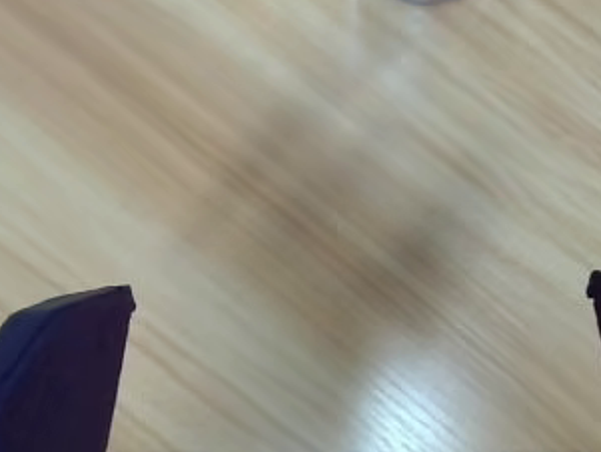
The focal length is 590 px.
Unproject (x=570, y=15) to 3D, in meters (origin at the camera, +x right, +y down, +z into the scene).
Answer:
(0.120, -0.093, 0.272)

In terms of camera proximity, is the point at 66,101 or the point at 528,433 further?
the point at 66,101

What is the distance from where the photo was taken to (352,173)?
10.56 inches

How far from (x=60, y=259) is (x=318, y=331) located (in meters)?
0.117

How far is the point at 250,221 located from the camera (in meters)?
0.268

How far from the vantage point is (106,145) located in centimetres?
27.8

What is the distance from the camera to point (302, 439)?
0.825ft

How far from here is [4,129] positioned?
0.924 ft

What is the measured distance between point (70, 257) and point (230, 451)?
11.0 centimetres

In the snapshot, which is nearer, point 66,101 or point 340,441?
point 340,441

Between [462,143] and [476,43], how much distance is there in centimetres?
4.5

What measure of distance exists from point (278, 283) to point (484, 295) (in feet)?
0.300

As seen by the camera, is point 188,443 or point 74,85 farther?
point 74,85

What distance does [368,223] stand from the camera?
26.4cm

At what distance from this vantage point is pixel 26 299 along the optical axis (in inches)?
10.61

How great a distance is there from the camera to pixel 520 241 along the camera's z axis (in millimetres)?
258

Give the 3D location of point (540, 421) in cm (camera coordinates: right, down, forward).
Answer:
(10.6, 8.5, 24.5)

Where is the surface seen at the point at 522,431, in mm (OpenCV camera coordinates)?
(98, 90, 245)

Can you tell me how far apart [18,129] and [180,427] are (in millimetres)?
148

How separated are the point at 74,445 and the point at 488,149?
0.220m

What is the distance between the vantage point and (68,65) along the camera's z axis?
28.4 centimetres
